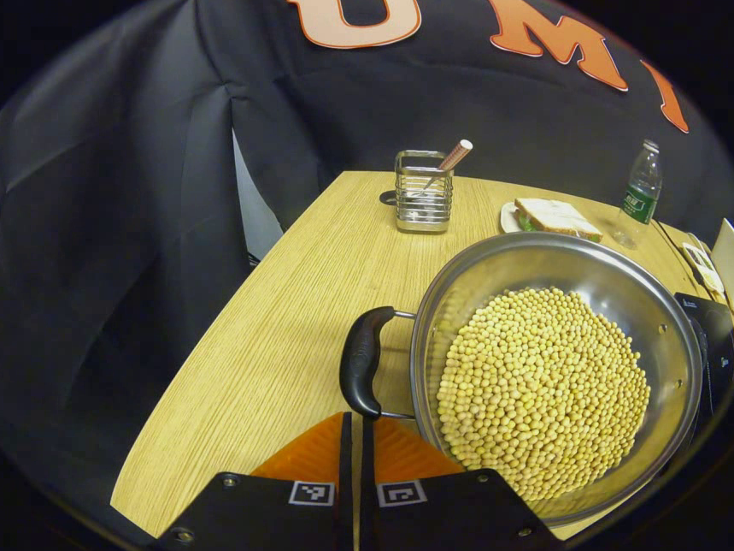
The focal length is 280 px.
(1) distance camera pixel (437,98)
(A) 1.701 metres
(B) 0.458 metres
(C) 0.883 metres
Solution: (B)
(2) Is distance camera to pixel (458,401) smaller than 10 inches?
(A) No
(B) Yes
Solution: (B)
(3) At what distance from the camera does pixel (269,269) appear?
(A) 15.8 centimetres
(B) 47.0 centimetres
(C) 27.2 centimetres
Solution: (C)
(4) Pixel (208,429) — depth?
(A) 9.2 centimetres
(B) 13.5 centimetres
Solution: (B)
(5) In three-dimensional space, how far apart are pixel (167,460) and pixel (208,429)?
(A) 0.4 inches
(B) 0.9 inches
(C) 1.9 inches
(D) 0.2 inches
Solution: (C)
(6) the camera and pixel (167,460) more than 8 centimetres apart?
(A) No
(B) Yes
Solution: (B)
